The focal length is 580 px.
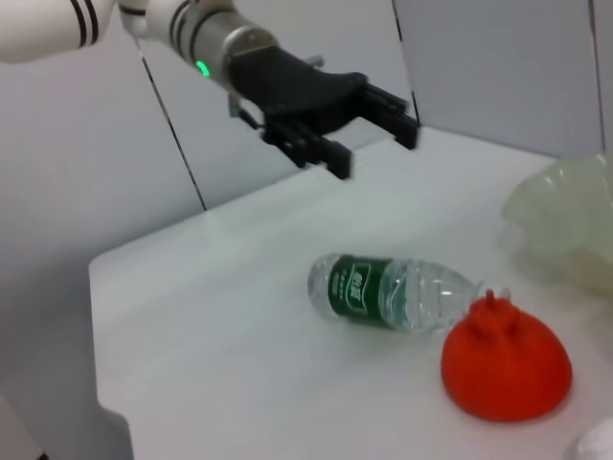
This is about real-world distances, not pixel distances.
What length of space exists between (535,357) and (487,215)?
0.307m

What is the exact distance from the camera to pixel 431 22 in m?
0.874

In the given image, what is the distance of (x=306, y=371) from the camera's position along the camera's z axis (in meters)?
0.501

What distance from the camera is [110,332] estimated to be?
66.6 cm

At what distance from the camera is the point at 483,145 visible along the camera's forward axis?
0.858 meters

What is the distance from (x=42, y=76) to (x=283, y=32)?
357 mm

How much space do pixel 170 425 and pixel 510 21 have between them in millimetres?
600

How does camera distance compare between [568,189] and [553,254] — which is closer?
[553,254]

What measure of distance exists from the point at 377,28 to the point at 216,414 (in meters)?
0.702

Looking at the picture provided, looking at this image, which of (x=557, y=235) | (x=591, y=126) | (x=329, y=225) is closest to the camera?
(x=557, y=235)

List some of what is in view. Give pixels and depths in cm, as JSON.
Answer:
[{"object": "orange", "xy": [506, 363], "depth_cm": 38.0}, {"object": "pale green fruit plate", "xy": [566, 216], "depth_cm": 57.8}]

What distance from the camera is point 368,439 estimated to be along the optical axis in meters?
0.412

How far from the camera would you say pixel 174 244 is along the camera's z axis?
2.780 feet

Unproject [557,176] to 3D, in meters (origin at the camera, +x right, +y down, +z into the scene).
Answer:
(0.246, -0.055, 0.587)

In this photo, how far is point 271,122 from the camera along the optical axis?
1.368 feet

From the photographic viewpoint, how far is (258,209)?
34.82 inches

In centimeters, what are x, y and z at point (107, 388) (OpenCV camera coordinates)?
(-19.8, 15.2, 56.5)

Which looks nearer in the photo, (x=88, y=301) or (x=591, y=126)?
(x=591, y=126)
